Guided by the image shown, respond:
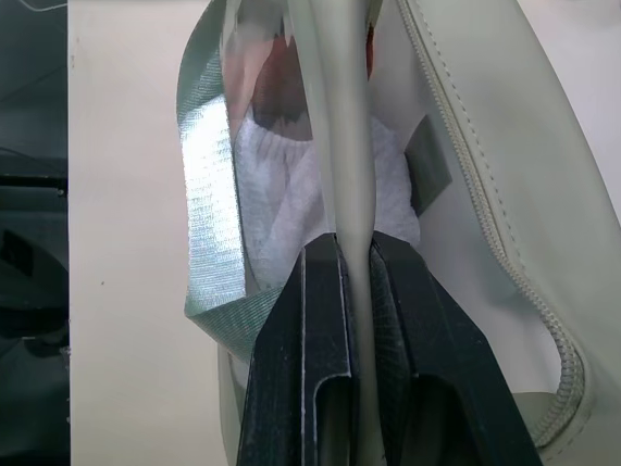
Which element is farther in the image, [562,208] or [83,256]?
[83,256]

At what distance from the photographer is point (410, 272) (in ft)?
0.242

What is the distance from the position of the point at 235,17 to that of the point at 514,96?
0.106m

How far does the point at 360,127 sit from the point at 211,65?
0.094m

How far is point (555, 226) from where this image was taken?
3.51 inches

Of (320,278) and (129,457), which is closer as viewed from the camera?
(320,278)

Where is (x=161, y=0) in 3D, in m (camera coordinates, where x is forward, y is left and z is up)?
(0.289, 0.102, 0.159)

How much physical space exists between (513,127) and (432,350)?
6.0 cm

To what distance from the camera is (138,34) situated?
0.275 meters

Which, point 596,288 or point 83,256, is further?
point 83,256

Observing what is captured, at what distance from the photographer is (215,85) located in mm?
160

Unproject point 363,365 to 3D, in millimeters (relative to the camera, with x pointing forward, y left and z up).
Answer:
(74, -9, -22)

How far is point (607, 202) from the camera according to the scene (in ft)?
0.315

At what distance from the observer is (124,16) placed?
0.908 ft

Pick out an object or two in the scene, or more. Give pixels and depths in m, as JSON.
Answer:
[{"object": "pouch", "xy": [487, 126], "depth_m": 0.095}]

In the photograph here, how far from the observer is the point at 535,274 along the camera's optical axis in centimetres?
8.5

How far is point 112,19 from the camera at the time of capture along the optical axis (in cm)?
27.4

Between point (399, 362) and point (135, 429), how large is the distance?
0.177m
